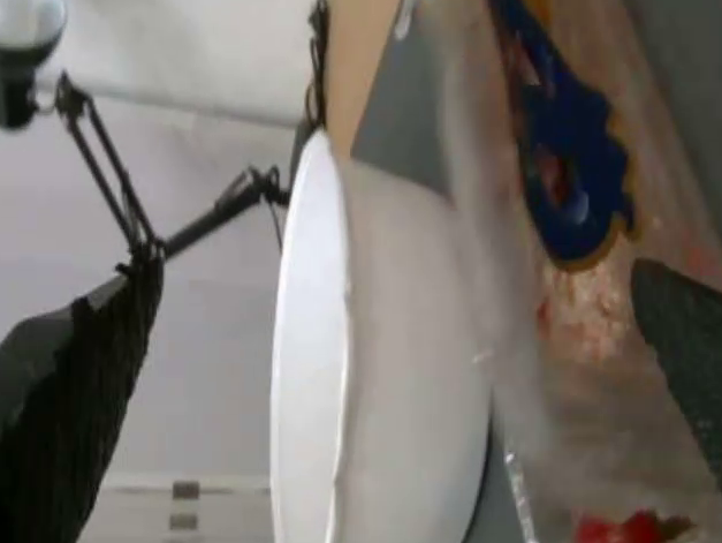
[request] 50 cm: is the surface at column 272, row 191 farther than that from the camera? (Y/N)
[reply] Y
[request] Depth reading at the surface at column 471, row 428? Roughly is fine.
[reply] roughly 30 cm
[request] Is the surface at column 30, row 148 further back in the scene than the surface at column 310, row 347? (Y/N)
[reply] Y
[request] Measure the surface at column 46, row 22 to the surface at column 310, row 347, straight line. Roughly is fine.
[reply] roughly 44 cm
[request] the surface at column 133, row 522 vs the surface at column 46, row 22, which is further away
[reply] the surface at column 133, row 522
